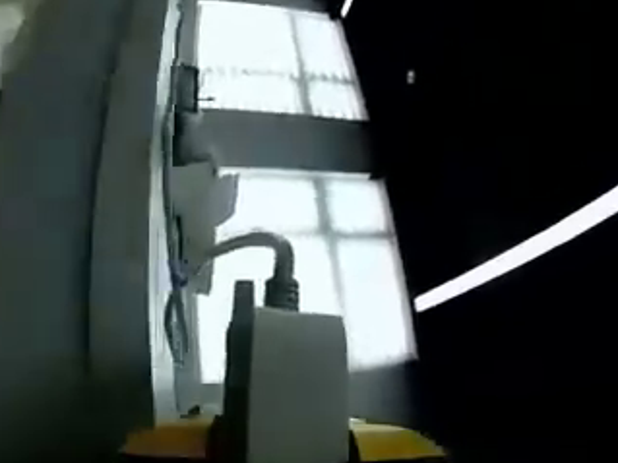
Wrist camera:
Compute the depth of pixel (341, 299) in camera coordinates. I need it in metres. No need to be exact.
About 3.34 metres from the camera.
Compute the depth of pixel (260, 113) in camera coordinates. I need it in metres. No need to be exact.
About 3.74 metres from the camera.
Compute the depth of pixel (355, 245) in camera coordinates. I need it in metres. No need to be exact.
About 3.56 metres from the camera.
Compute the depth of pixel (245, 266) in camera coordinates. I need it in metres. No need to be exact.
About 3.20 metres from the camera.
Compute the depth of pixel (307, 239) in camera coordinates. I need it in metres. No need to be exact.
About 3.44 metres from the camera.
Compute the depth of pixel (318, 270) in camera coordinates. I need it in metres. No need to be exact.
About 3.37 metres from the camera.
